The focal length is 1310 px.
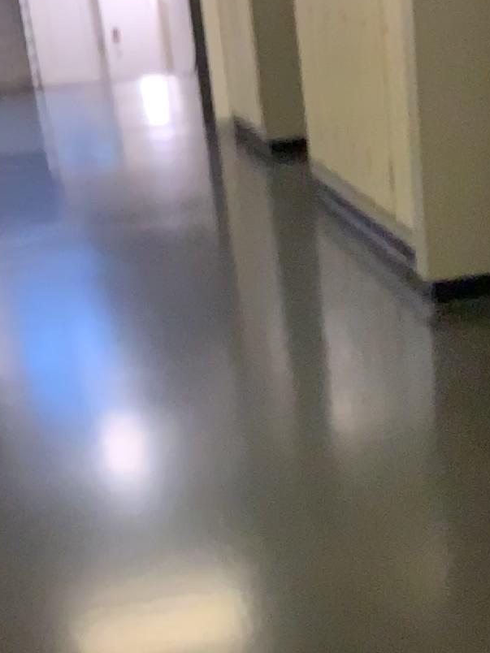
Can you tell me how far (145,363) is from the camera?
4687 millimetres

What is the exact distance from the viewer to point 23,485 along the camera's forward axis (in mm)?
3771

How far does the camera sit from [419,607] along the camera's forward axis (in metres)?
2.85

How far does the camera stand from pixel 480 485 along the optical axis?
3450 mm

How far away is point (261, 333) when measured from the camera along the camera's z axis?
486 cm

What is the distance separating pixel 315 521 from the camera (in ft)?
11.0
